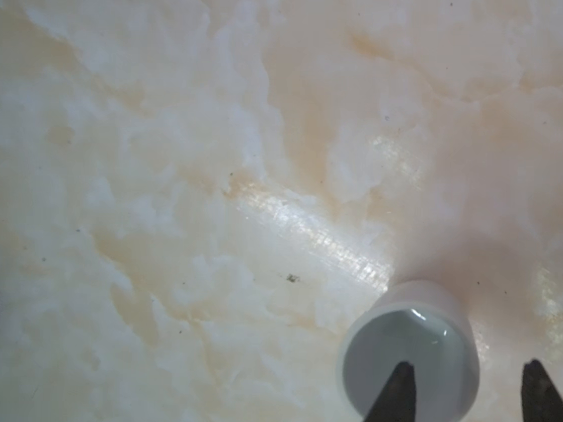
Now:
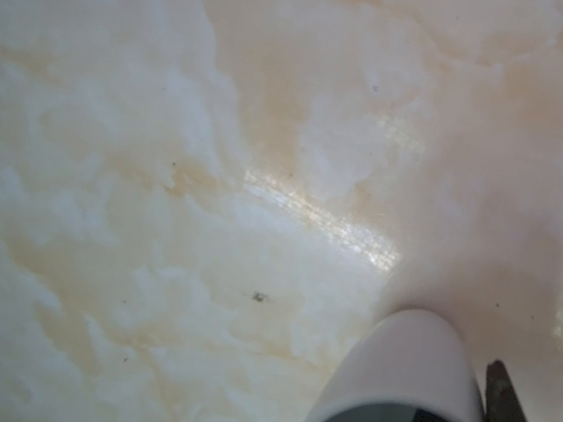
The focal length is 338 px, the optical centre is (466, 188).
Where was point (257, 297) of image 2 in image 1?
[290, 278]
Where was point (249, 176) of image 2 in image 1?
[289, 183]
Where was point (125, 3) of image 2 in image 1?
[203, 56]
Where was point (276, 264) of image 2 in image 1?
[306, 252]
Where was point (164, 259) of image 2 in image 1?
[218, 249]
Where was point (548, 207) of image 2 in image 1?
[516, 206]
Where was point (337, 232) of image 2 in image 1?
[355, 226]
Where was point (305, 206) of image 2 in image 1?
[331, 206]
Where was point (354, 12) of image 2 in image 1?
[372, 63]
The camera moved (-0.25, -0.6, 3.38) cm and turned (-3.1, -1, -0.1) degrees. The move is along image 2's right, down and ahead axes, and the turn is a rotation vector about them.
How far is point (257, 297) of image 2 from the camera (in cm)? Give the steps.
In image 1: (290, 278)
Lens distortion: small, but non-square pixels can throw off triangulation
Depth by eye ~ 11.1 cm
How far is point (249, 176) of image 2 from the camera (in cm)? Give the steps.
In image 1: (289, 183)
Lens distortion: small
Without the rotation = (289, 183) rotated by (3.1, 1, 0.1) degrees = (296, 164)
Parallax in x = 296 - 249 = 47 px
Pixels from centre = 296 - 466 = -170 px
Depth = (focal length * move right - pixels from centre * move ahead) / parallax = (338 * (-0.25) - (-170) * 3.38) / 47 = (-84.5 - (-574.6)) / 47 = 490.1 / 47 = 10.4 cm
